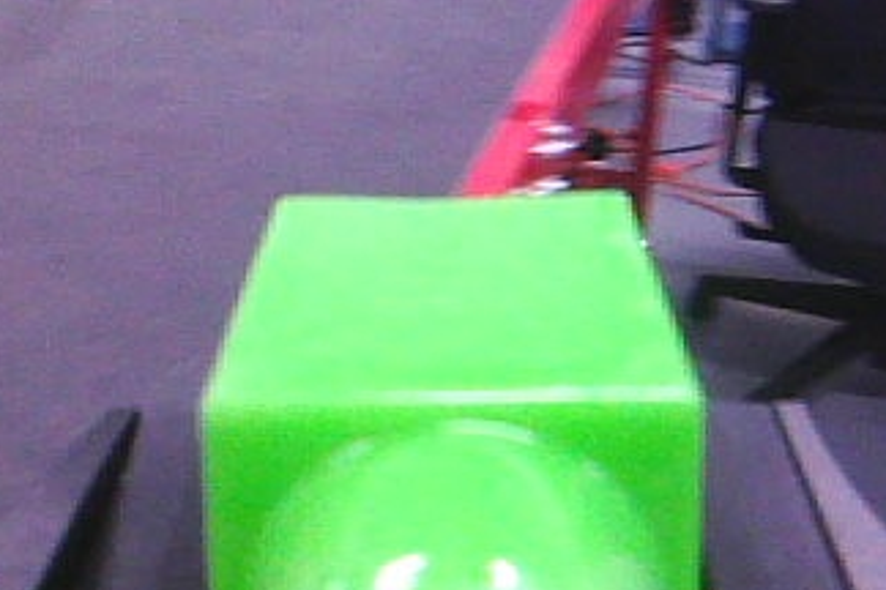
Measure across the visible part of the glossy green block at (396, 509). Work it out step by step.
True size ≈ 3.3 cm
Opposite edges: (209, 509), (698, 509)
Size in the image = 698 − 209 = 489 px
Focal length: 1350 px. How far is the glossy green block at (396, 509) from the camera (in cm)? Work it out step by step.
Depth = focal length × true size / size in the image = 1350 × 3.3 / 489 = 9.1 cm
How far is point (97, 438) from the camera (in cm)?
11.2
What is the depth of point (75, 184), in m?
0.88
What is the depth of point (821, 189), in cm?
212.1
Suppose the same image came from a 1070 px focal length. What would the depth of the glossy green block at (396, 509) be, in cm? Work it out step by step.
Depth = focal length × true size / size in the image = 1070 × 3.3 / 489 = 7.2 cm
